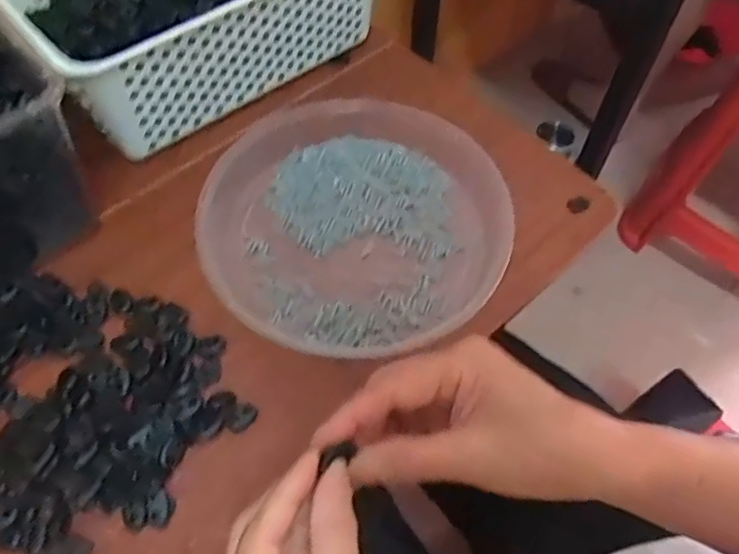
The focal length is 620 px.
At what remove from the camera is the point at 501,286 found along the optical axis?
457 millimetres

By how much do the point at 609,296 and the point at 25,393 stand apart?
95.3cm

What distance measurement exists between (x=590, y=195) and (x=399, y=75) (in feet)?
0.798

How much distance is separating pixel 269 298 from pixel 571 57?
3.437 feet

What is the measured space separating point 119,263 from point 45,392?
11.2 cm

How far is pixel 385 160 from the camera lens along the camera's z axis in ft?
1.755

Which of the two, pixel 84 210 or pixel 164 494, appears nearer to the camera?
pixel 164 494

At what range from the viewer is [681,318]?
1.095 meters

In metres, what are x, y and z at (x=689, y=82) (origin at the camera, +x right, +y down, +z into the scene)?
(0.716, -0.435, 1.393)

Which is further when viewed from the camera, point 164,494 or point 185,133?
point 185,133

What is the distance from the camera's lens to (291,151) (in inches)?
21.14

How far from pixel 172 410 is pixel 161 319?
73mm

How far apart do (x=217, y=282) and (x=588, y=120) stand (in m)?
1.072

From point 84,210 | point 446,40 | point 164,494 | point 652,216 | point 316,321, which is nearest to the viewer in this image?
point 164,494

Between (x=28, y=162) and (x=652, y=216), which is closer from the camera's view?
(x=28, y=162)

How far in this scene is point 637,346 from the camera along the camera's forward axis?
109.4 cm

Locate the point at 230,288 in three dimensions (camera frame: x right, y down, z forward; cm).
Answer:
(-10.0, 0.8, 44.9)

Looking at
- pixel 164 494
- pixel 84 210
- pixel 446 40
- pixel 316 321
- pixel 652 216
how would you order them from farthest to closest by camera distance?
pixel 446 40
pixel 652 216
pixel 84 210
pixel 316 321
pixel 164 494

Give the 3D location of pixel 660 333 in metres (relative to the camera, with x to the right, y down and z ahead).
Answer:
(0.512, 0.099, 1.094)

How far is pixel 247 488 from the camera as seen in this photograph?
0.410 metres

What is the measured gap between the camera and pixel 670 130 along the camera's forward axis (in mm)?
1314

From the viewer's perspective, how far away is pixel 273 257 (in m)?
0.488

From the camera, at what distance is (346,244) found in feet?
1.624
